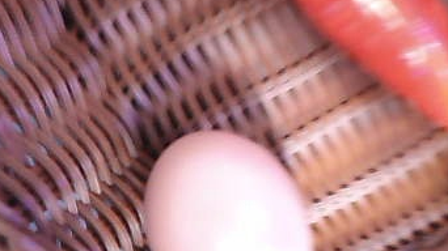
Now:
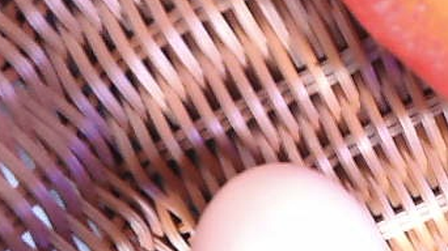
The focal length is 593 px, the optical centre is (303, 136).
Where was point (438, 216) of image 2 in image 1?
[389, 182]
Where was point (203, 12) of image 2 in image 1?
[209, 32]
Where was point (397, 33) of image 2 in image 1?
[344, 29]
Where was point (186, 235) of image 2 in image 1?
hidden
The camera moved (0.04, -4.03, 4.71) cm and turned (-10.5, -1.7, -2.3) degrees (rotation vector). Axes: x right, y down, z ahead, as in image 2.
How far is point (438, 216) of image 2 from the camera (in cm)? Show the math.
Match in image 1: (389, 182)
Lens distortion: small
With the camera's turn undone = (389, 182) rotated by (10.5, 1.7, 2.3) degrees = (408, 77)
Parallax in y = 77 - 216 = -139 px
Pixels from centre = 77 - 136 = -59 px
Depth = (focal length * move down - pixels from centre * move ahead) / parallax = (593 * (-4.03) - (-59) * 4.71) / (-139) = (-2389.79 - (-277.89)) / (-139) = -2111.9 / (-139) = 15.2 cm
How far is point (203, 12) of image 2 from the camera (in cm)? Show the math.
Match in image 1: (209, 32)
Lens distortion: small
With the camera's turn undone = (209, 32) rotated by (10.5, 1.7, 2.3) degrees = (229, -88)
Parallax in y = -88 - 12 = -100 px
Pixels from centre = -88 - 136 = -224 px
Depth = (focal length * move down - pixels from centre * move ahead) / parallax = (593 * (-4.03) - (-224) * 4.71) / (-100) = (-2389.79 - (-1055.04)) / (-100) = -1334.75 / (-100) = 13.3 cm
